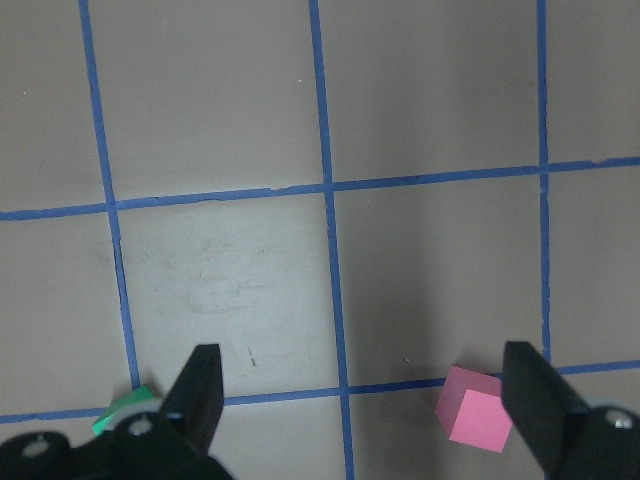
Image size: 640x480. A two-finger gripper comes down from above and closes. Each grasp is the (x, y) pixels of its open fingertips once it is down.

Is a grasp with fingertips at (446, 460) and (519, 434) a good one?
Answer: No

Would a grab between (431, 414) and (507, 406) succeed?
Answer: Yes

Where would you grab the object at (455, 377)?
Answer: [[435, 400], [510, 417]]

